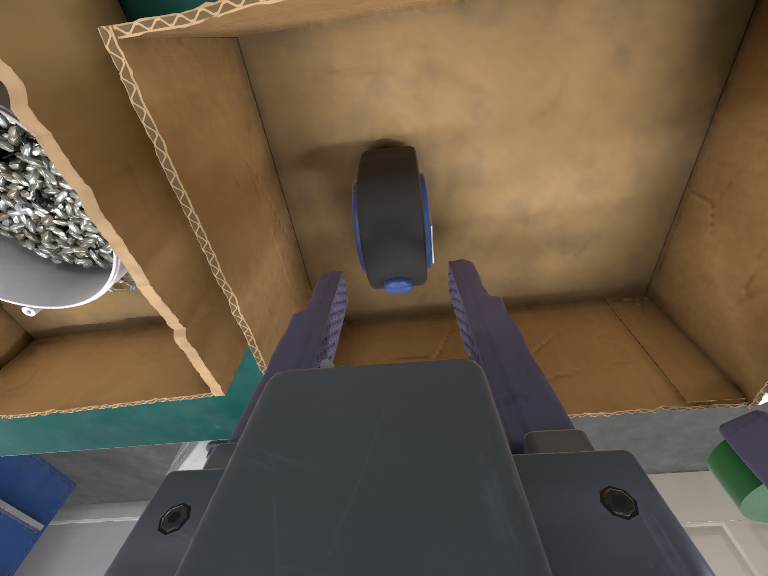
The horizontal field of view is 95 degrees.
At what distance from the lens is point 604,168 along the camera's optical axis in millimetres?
215

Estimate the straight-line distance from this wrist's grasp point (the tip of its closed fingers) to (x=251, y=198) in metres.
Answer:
0.085

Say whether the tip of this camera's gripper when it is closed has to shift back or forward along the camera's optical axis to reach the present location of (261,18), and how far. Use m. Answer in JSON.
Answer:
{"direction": "back", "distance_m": 0.049}

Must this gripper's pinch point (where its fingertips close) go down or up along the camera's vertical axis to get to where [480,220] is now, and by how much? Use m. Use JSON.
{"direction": "up", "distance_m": 0.042}

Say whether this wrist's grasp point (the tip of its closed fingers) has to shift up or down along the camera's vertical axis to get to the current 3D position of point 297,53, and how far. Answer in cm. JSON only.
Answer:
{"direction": "up", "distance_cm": 11.8}

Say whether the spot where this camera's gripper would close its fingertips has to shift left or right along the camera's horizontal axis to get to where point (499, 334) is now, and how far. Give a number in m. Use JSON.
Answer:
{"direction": "right", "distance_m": 0.029}

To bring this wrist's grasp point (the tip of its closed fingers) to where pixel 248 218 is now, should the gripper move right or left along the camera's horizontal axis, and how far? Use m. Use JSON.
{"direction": "left", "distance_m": 0.073}

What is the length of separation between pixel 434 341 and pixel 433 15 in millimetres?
193

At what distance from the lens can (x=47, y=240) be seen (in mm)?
229

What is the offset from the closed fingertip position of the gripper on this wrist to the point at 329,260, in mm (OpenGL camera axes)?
(-45, 17, -86)

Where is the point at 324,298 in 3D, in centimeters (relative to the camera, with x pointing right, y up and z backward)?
(-2.4, -0.4, -14.1)

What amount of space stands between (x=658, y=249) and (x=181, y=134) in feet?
0.955

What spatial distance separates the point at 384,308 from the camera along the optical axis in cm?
28.0

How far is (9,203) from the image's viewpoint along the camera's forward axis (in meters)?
0.216

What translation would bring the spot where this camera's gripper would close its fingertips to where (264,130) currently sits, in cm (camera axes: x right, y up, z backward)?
(-7.5, 8.8, -3.6)

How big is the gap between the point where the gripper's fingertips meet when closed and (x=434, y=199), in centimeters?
8.4

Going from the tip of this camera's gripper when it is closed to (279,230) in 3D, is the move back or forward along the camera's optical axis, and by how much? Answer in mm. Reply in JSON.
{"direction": "forward", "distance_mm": 46}

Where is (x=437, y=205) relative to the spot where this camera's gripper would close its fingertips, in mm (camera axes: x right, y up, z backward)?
(29, 51, -61)

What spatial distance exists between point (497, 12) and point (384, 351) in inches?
8.13

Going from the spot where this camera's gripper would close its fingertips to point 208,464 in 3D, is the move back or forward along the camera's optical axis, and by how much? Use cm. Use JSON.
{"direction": "back", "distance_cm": 9.5}
